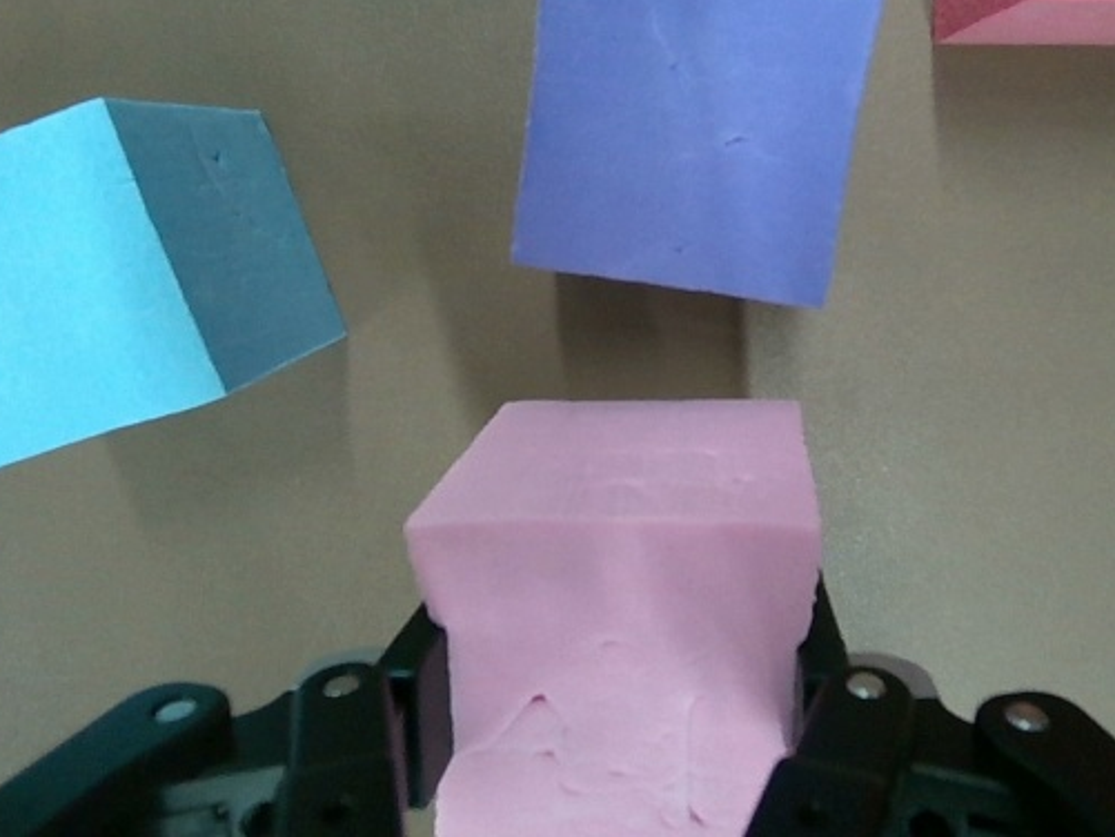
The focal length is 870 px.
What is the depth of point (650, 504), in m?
0.13
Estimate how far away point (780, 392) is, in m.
0.23
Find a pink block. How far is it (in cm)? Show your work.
Location: (617, 557)
Edge pixels: (435, 618), (808, 618)
Size in pixels = 808 - 435 = 373 px
Physical size ~ 5.7 cm
Depth = focal length * physical size / size in pixels = 870 * 5.7 / 373 = 13.3 cm
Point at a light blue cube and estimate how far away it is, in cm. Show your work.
Location: (147, 279)
Edge pixels: (64, 109), (160, 415)
Size in pixels = sqrt((160 - 64)**2 + (415 - 109)**2) = 321 px
Physical size ~ 5.8 cm
Depth = focal length * physical size / size in pixels = 870 * 5.8 / 321 = 15.7 cm
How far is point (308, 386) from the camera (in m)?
0.23
